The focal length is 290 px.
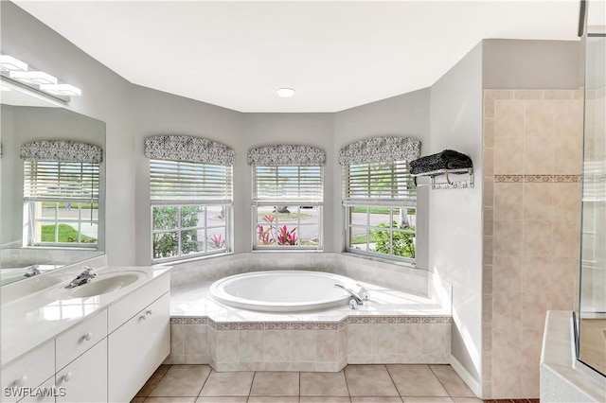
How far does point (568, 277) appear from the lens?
1.98 m

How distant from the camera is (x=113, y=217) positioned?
248 centimetres

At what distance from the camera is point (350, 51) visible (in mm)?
2090

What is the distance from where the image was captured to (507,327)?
2.00 meters

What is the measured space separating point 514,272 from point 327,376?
1.53m

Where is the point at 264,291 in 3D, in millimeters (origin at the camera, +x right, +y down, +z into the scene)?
(-429, 1010, 3287)

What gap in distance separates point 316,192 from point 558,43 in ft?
8.03

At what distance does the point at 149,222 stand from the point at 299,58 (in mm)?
2072

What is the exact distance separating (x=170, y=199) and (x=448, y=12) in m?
2.78

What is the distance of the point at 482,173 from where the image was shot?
200cm

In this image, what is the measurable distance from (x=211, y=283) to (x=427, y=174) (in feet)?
8.00

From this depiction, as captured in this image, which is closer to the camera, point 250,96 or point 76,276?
point 76,276

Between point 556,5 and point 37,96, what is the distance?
2987mm

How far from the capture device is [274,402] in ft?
6.41

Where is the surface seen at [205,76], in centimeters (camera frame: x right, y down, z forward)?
(-83, -107, 252)

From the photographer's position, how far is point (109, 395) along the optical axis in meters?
1.61

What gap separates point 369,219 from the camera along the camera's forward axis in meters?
3.38

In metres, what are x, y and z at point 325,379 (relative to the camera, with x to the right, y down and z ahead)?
(0.17, 1.33, 2.20)

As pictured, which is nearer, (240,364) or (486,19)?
(486,19)

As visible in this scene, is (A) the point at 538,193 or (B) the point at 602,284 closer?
(B) the point at 602,284

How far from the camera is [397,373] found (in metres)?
2.29

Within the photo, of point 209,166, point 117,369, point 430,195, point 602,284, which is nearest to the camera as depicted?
point 602,284

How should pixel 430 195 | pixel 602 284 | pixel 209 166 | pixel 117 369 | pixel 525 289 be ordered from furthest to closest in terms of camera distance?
pixel 209 166, pixel 430 195, pixel 525 289, pixel 117 369, pixel 602 284
